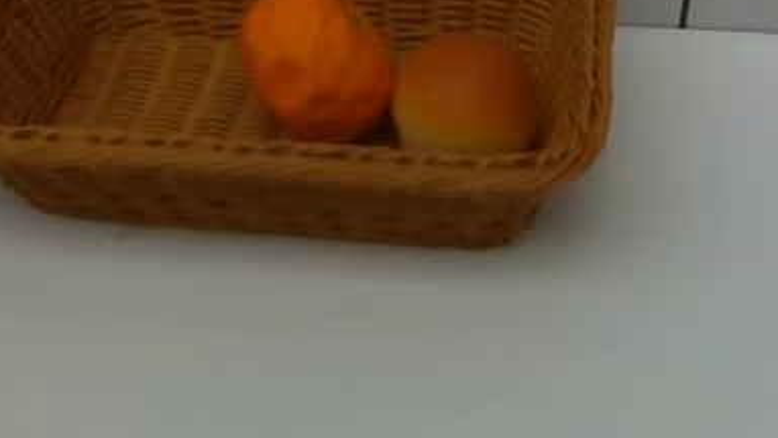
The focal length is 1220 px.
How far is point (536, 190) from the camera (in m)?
0.449
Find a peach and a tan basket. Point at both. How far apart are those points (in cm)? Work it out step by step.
Peach: at (465, 96), depth ≈ 49.1 cm
Tan basket: at (275, 192), depth ≈ 47.9 cm
Gap in the image plane ≈ 8.4 cm
Depth gap = 49.1 − 47.9 = 1.2 cm
Total distance = √(gap in the image plane² + depth gap²) = √(8.4² + 1.2²) = 8.5 cm
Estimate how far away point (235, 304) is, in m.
0.482
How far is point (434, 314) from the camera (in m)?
0.476
